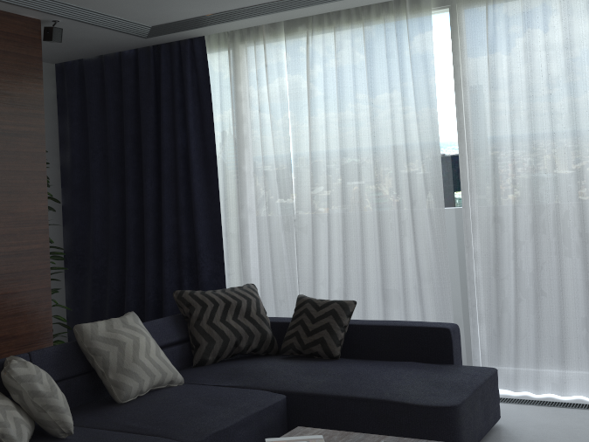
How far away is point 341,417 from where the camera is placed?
3826mm

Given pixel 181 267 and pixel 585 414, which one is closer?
pixel 585 414

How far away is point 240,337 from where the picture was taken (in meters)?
4.70

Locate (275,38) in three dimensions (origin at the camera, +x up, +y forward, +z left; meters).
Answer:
(1.34, 5.59, 0.14)

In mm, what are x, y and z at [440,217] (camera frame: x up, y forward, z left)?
(29, 5084, -949)

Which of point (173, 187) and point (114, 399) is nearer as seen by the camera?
point (114, 399)

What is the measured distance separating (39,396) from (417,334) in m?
2.18

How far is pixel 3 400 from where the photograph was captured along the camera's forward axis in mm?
3135

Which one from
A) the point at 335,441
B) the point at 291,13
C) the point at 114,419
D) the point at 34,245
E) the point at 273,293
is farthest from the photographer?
the point at 273,293

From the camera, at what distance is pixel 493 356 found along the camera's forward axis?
492 cm

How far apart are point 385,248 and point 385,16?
1.57 metres

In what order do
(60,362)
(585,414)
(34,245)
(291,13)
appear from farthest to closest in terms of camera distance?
(291,13), (34,245), (585,414), (60,362)

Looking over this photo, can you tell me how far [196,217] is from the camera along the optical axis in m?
5.87

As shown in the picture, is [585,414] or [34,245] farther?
[34,245]

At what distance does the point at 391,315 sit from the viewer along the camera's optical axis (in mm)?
5263

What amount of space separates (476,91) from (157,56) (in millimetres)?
2592

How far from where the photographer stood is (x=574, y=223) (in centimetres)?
468

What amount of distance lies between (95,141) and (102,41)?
933 mm

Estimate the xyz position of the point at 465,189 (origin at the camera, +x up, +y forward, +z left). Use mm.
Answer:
(211, 5070, -1113)

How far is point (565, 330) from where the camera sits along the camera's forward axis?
469cm

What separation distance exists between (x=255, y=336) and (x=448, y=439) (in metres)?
1.52

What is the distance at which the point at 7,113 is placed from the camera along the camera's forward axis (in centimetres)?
474

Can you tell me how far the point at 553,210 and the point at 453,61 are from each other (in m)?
1.17
